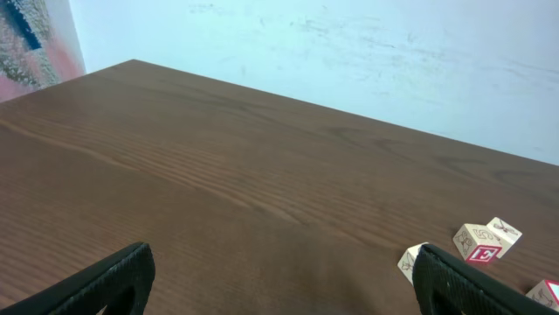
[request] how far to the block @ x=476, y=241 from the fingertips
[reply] 30.4 centimetres
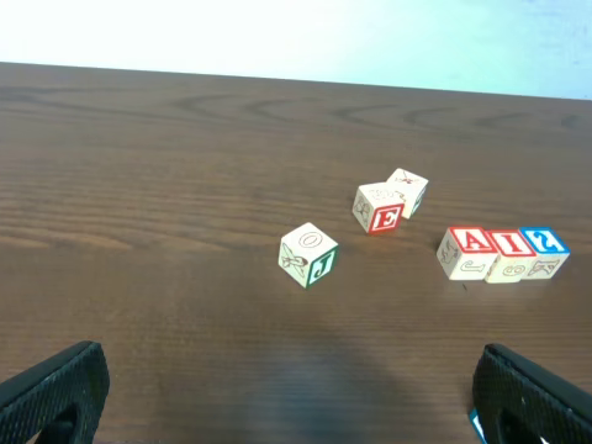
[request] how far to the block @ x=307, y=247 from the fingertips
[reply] 19.0 centimetres
